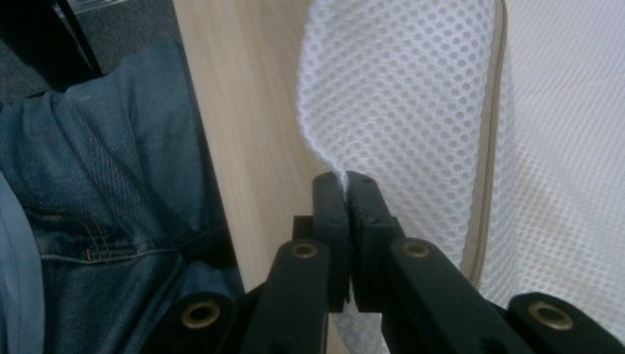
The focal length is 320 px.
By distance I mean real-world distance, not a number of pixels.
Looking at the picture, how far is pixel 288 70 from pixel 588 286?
8.72 inches

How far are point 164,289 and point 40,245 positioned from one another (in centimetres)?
8.4

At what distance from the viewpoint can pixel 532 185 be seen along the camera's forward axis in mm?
191

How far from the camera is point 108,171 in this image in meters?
0.235

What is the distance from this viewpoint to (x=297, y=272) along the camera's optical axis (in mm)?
63

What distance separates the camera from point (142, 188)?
245mm

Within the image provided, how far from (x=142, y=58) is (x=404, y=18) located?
24.8 cm

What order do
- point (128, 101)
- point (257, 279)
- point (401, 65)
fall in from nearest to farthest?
1. point (401, 65)
2. point (257, 279)
3. point (128, 101)

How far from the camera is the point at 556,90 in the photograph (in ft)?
0.696

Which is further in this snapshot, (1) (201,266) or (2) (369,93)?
(1) (201,266)

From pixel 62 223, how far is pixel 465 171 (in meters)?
0.244

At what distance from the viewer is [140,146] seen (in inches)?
9.78

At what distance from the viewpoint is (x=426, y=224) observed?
116mm

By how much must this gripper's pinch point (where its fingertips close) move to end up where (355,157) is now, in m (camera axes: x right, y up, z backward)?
(0.007, 0.014, -0.004)

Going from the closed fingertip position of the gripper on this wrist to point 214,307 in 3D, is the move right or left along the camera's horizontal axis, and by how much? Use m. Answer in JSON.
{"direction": "left", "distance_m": 0.027}

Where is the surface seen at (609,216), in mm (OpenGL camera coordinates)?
(172, -23, -184)

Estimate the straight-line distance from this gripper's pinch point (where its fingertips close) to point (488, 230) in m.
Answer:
0.060

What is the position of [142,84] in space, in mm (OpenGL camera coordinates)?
(-139, 75, -261)

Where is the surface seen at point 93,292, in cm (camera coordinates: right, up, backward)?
(-14.0, -7.5, -20.4)

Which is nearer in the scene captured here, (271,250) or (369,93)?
(369,93)

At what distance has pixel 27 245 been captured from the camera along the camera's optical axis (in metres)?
0.193

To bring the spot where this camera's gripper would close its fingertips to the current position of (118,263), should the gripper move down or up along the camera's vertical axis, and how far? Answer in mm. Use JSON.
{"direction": "down", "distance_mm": 53}

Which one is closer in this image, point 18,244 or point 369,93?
point 369,93

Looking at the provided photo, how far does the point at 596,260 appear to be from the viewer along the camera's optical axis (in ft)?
0.581

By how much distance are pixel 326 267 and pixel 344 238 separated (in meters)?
0.015

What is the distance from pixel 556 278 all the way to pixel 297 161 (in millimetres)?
161

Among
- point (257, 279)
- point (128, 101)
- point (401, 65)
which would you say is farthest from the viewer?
point (128, 101)
